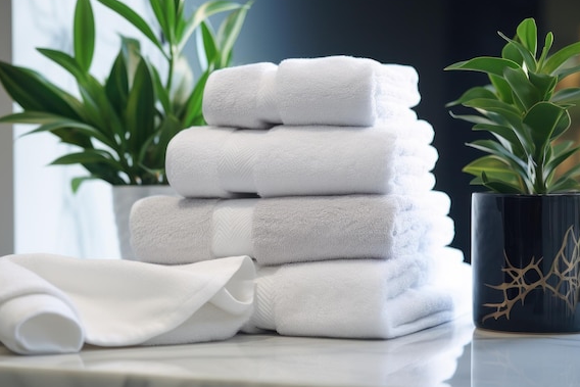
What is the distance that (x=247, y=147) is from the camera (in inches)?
37.1

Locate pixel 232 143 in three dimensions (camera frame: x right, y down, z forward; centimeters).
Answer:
(-7, -6, 95)

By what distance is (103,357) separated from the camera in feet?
2.45

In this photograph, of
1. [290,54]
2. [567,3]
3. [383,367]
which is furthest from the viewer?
[290,54]

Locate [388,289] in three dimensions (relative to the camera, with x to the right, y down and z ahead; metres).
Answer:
(0.10, 0.10, 0.87)

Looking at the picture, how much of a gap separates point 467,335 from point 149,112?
83 centimetres

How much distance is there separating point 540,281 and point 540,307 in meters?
0.03

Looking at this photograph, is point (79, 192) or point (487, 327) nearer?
point (487, 327)

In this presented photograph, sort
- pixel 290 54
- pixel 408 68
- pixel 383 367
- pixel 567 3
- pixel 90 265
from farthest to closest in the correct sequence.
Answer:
pixel 290 54, pixel 567 3, pixel 408 68, pixel 90 265, pixel 383 367

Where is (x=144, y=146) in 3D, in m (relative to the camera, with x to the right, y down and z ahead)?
(-0.27, -0.09, 1.53)

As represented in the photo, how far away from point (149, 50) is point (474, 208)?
1252 millimetres

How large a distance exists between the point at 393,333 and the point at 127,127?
854 millimetres

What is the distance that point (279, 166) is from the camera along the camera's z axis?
92 cm

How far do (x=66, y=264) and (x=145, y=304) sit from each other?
0.09m

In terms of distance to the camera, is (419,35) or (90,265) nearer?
(90,265)

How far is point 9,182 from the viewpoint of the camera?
171 cm

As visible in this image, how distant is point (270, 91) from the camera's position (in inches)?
37.5

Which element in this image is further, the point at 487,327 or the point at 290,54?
the point at 290,54

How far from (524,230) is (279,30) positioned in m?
0.95

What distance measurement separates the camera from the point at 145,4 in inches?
80.0

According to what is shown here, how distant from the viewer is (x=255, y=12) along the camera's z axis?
5.90 ft

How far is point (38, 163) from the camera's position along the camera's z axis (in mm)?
1771

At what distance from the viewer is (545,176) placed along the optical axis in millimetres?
948
